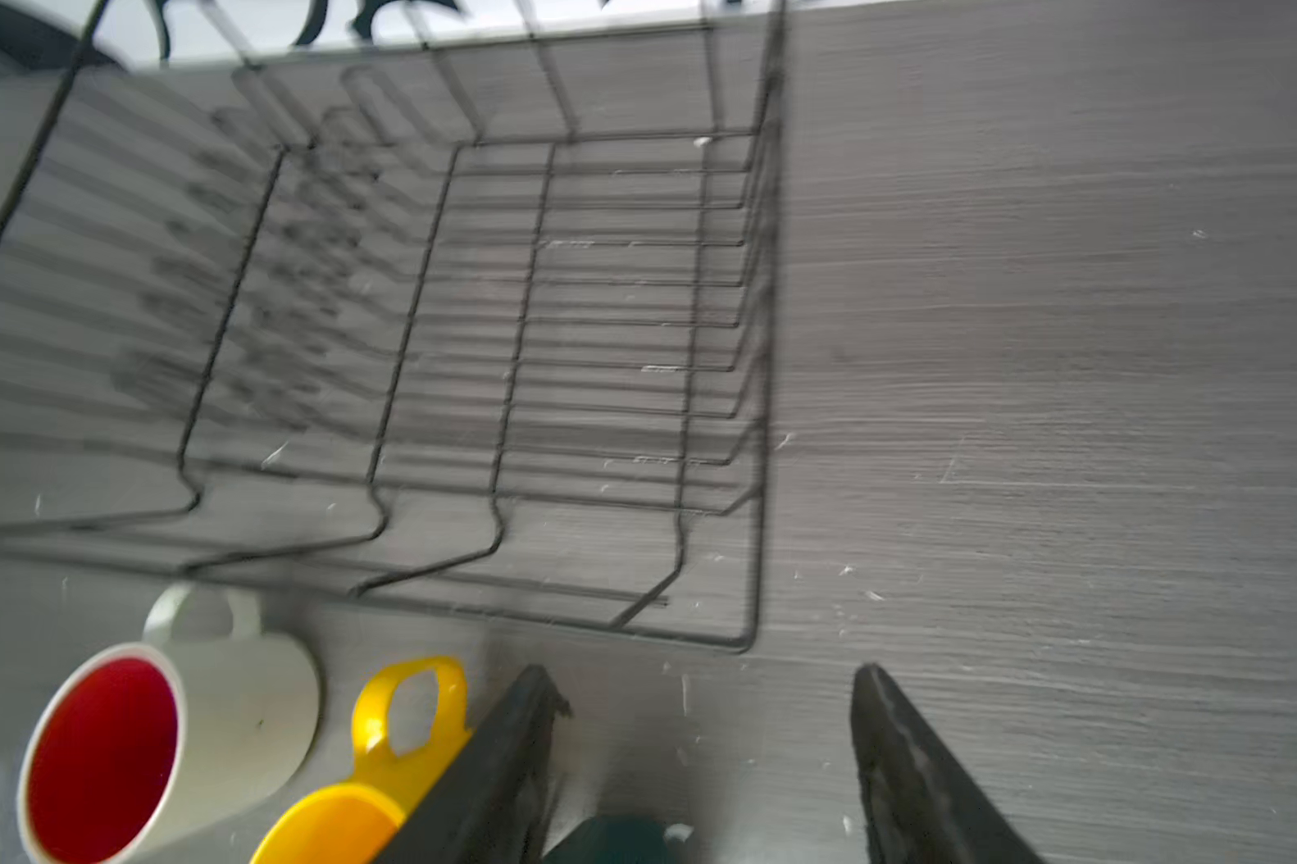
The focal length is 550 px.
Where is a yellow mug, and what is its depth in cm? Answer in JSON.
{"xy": [338, 828], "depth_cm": 23.6}
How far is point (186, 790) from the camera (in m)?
0.242
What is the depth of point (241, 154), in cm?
46.0
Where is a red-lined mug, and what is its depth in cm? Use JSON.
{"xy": [190, 735], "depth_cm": 24.3}
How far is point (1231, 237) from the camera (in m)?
0.316
